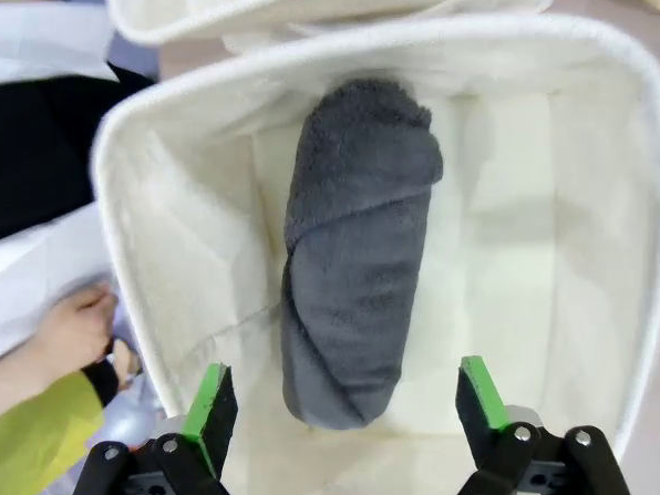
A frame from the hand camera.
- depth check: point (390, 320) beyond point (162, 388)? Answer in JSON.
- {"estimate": true}
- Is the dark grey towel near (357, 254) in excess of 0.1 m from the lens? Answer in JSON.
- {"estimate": true}
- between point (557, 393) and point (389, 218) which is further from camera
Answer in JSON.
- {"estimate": "point (557, 393)"}
